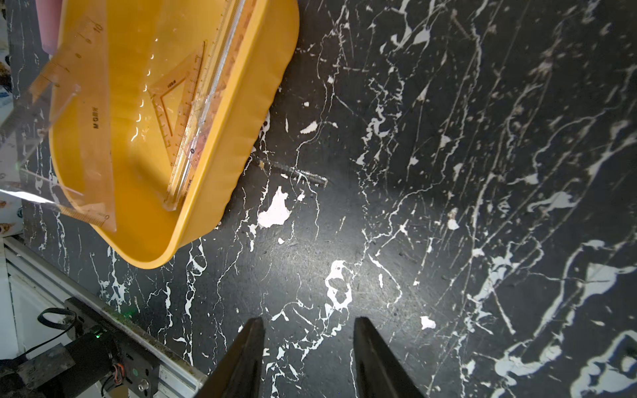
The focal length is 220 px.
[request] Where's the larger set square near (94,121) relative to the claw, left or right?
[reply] Left.
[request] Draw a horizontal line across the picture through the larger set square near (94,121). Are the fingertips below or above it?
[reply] Below.
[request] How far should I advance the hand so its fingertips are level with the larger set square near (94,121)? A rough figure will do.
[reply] 0.15 metres.
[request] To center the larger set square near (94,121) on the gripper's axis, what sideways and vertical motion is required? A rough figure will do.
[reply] Left 0.20 metres / up 0.06 metres.
